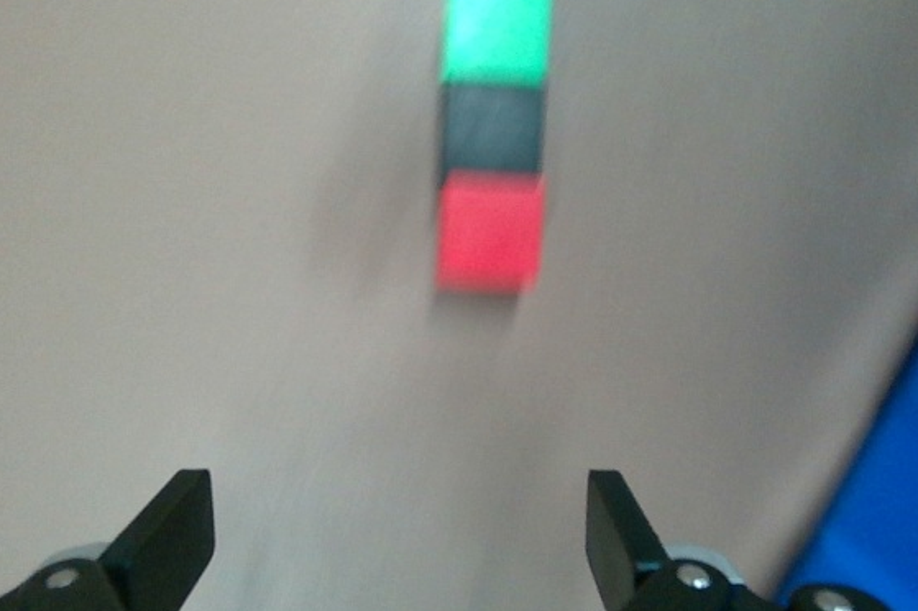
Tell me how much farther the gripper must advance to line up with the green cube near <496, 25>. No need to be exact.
73 millimeters
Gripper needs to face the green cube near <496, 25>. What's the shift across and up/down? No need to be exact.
30 millimeters to the right, 143 millimeters up
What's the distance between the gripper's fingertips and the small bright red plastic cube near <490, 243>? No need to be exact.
93 millimeters
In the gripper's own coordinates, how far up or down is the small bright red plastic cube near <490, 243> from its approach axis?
67 millimeters up
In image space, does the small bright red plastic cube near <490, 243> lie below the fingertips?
no
